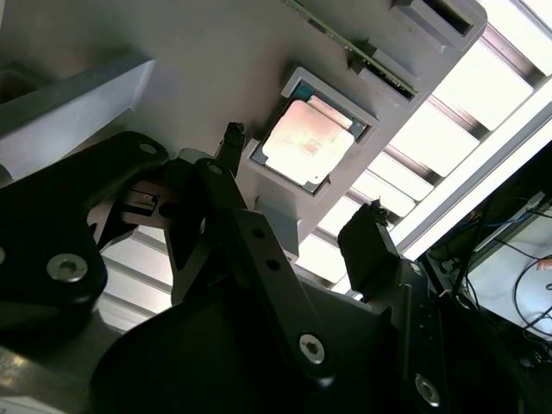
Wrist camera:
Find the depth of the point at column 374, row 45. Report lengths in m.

0.182 meters

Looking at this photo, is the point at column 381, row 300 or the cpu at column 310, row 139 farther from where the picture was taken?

the cpu at column 310, row 139

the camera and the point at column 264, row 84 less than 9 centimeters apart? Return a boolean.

false

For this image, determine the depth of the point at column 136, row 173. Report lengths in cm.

9.3 centimeters

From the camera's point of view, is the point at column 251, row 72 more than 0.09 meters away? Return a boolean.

true

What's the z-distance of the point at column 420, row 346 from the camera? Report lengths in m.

0.077 meters

